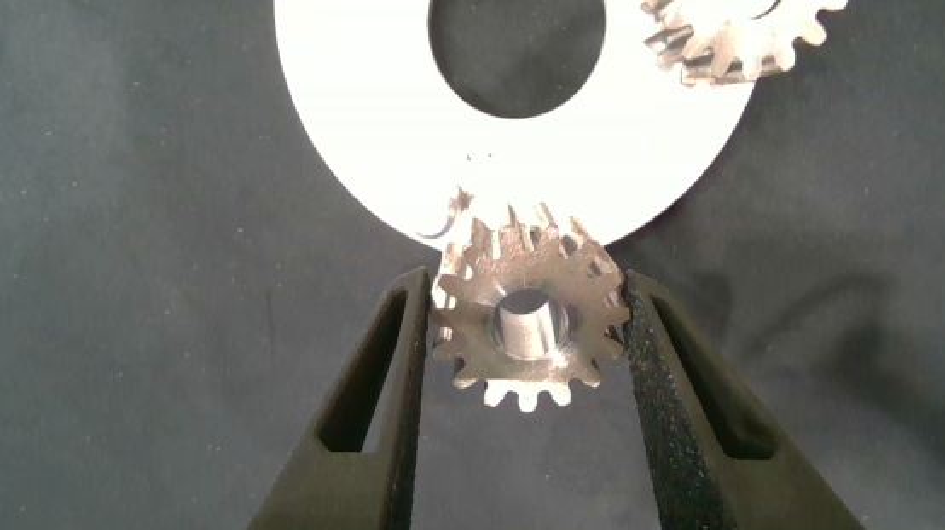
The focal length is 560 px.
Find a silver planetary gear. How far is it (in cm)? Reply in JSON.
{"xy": [570, 312], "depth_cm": 11.3}
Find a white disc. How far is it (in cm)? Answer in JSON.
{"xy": [608, 155], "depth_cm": 16.5}
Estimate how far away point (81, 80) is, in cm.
17.2
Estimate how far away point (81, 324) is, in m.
0.201
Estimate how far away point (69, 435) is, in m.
0.218
